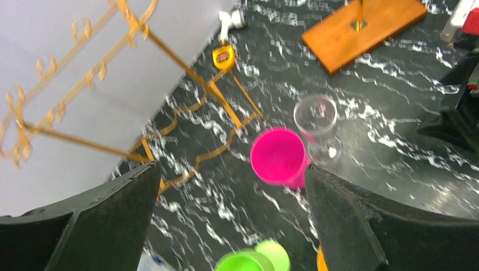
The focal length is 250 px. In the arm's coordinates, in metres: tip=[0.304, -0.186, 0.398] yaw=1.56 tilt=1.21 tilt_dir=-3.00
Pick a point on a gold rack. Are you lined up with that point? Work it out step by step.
Gold rack: at (29, 129)
Going straight down, the gripper lands at: (304, 200)
Offset right in the image: about -0.352 m
Offset up in the image: about 0.091 m
Image right, in the arm's axes = (cos(yaw), sin(yaw)) = (cos(1.56), sin(1.56)) = (0.011, 1.000)
Image up, in the arm's axes = (-sin(yaw), cos(yaw)) = (-1.000, 0.011)
Move = offset right * image right + offset up * image up = -0.352 * (0.011, 1.000) + 0.091 * (-1.000, 0.011) = (-0.095, -0.351) m
New position = tip + move = (0.304, -0.186) + (-0.095, -0.351) = (0.209, -0.537) m
Length of the move = sqrt((-0.095)^2 + (-0.351)^2) = 0.364 m
Lined up (within 0.02 m)? 0.364 >= 0.02, so no
